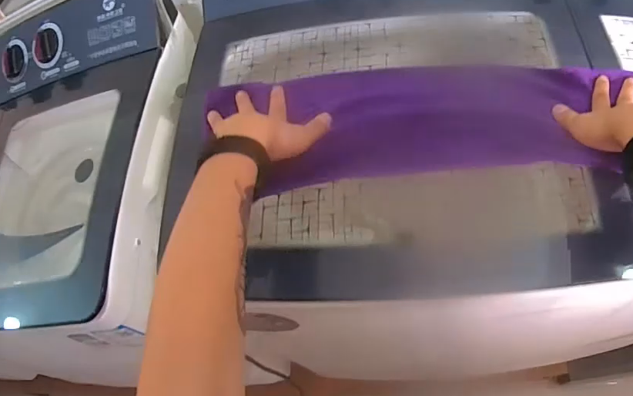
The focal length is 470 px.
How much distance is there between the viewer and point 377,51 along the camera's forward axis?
0.56 meters

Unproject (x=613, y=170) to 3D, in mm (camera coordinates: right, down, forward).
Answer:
(306, -38, 425)

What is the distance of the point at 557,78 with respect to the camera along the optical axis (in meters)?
0.48

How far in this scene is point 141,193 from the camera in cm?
61.2

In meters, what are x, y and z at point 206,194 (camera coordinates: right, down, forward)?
(-0.080, -0.004, 0.338)

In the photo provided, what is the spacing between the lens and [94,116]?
0.69m

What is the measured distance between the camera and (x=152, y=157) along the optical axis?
644 millimetres

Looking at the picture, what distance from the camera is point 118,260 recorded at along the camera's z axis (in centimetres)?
55.3

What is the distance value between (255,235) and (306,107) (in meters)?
0.15

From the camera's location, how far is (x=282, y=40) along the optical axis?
1.980 ft

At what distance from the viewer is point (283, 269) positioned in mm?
545

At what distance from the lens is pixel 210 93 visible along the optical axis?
22.46 inches

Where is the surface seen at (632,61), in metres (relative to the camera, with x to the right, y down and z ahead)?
(0.378, -0.190, 0.481)
